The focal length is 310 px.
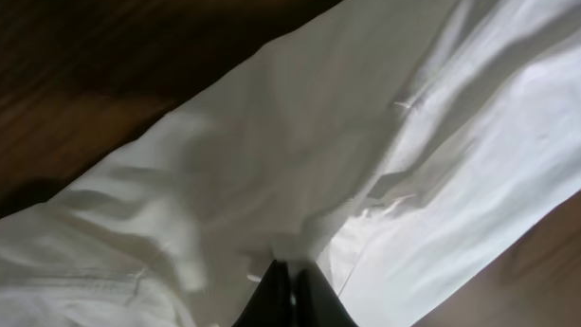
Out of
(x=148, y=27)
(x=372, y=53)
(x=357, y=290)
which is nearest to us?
(x=148, y=27)

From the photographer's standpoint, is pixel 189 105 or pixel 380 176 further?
pixel 380 176

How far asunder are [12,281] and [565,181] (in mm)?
362

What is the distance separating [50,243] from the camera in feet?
0.532

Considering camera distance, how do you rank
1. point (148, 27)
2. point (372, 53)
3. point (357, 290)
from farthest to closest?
1. point (357, 290)
2. point (372, 53)
3. point (148, 27)

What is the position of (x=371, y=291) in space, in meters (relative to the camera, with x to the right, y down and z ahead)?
(0.058, 0.092, 0.219)

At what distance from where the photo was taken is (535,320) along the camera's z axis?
26.7 centimetres

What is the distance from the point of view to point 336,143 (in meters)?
0.183

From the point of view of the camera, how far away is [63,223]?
0.161 meters

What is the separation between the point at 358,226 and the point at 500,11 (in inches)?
6.22

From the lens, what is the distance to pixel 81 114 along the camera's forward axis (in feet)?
0.518

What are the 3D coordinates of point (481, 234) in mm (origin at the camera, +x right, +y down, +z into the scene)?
(143, 53, 226)

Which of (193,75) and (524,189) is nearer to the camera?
(193,75)

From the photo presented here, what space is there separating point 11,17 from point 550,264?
0.395 m

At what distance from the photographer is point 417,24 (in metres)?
0.178

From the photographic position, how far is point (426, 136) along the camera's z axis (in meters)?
0.195

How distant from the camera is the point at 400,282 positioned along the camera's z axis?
22.3 centimetres

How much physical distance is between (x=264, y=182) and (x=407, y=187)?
90 millimetres

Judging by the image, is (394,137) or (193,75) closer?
(193,75)

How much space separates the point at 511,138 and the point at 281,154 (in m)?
0.158

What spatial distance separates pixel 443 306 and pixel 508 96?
0.165 metres

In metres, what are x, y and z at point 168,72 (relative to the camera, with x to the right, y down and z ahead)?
(-0.064, -0.047, 0.161)

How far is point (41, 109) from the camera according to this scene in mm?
154
